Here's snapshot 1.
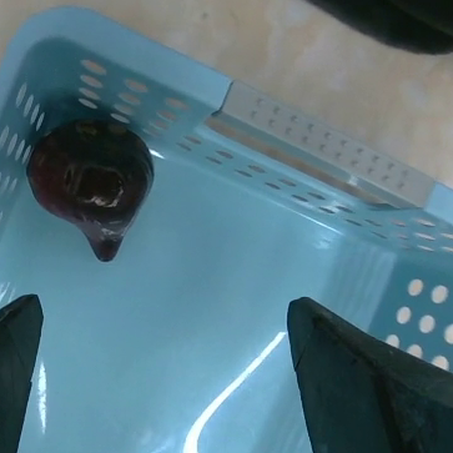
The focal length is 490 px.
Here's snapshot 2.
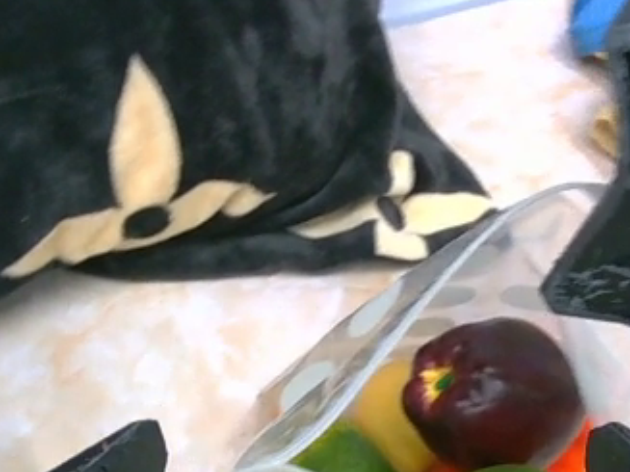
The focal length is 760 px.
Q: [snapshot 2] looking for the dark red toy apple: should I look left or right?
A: right
